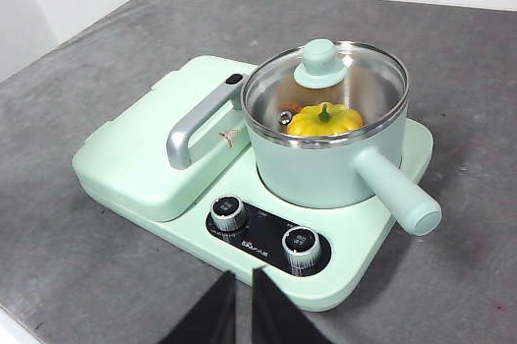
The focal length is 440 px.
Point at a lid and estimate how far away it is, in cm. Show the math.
Pixel: (324, 68)
Edges: (242, 93), (406, 93)
Apparent span = 406 - 242 = 164 px
Real span ≈ 15.1 cm
Distance = focal length * real span / apparent span = 440 * 15.1 / 164 = 40.5 cm
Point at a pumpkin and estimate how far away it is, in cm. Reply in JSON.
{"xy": [324, 120], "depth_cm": 44.1}
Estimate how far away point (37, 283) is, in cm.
51.3
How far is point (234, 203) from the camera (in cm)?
43.7
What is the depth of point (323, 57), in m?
0.385
